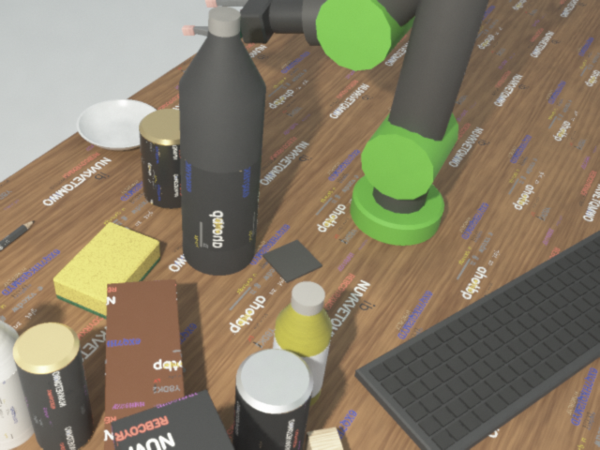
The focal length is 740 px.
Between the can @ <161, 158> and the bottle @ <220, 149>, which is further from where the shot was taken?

The can

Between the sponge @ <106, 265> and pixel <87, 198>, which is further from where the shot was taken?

Pixel <87, 198>

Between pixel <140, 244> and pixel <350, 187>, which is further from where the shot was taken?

Pixel <350, 187>

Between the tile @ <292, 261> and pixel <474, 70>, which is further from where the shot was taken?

Pixel <474, 70>

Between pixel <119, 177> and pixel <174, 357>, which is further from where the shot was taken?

Pixel <119, 177>

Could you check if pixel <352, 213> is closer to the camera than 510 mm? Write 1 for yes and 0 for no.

0

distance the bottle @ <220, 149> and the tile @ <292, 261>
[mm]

204 mm

